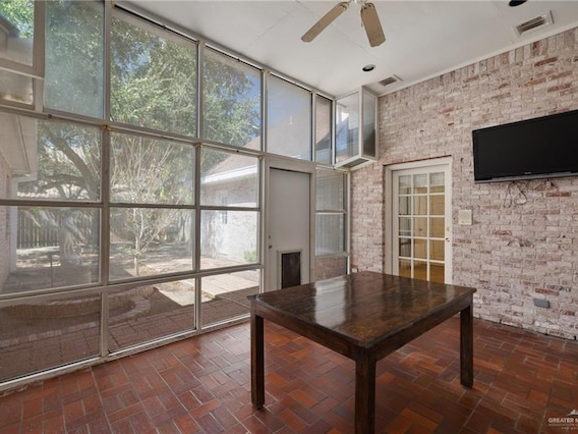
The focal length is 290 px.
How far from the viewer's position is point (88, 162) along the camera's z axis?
252 cm

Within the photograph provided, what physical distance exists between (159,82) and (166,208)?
1329 mm

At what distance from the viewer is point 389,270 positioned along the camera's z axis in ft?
15.7

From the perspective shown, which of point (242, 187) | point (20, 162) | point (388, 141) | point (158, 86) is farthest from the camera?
point (388, 141)

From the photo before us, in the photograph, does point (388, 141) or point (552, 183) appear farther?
point (388, 141)

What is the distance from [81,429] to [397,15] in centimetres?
425

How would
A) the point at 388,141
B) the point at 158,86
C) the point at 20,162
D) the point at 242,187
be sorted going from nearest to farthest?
1. the point at 20,162
2. the point at 158,86
3. the point at 242,187
4. the point at 388,141

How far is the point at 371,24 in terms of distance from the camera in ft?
6.98

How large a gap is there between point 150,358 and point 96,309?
676 millimetres

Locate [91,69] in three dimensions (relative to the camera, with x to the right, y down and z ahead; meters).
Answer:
(-1.80, -1.33, 2.54)

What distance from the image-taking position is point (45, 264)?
2315mm

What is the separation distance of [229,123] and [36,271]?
7.94 ft

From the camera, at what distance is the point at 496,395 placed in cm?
215

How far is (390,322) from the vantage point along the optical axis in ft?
5.24

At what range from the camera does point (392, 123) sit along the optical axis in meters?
4.61

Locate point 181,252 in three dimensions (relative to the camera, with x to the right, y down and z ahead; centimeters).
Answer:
(-119, 39, 311)

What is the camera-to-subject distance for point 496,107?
141 inches

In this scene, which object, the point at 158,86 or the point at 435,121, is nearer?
the point at 158,86

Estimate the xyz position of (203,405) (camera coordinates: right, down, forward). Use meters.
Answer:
(-0.61, 1.34, 2.00)

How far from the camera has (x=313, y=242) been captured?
455 centimetres

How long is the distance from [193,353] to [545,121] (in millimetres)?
4378

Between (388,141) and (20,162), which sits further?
(388,141)

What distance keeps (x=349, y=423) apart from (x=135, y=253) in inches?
92.4
